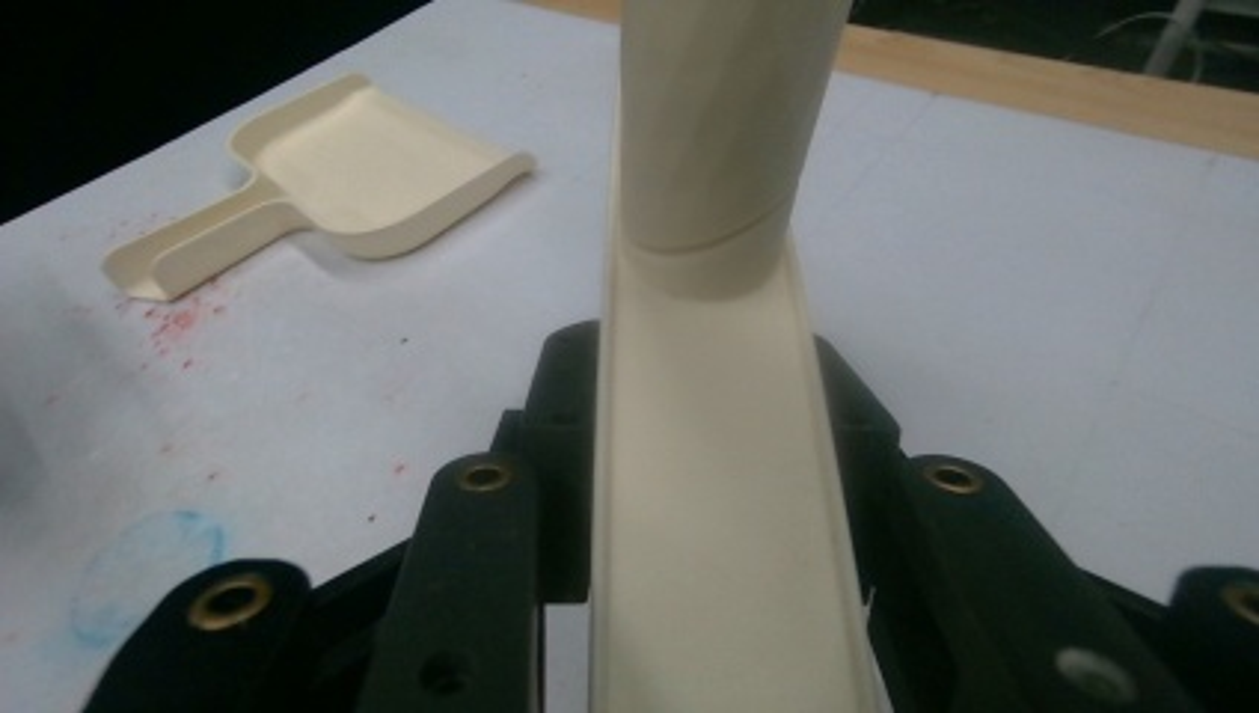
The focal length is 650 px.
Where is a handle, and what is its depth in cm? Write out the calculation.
Position in the image: (164, 262)
Edges: (120, 287), (286, 202)
Size in the image = √((286 - 120)² + (287 - 202)²) = 186 px
True size ≈ 8.5 cm
Depth = focal length · true size / size in the image = 650 · 8.5 / 186 = 29.7 cm
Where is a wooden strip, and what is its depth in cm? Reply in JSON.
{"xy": [1177, 111], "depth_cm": 33.0}
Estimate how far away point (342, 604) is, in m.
0.07
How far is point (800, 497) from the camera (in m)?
0.07
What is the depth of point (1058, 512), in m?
0.18
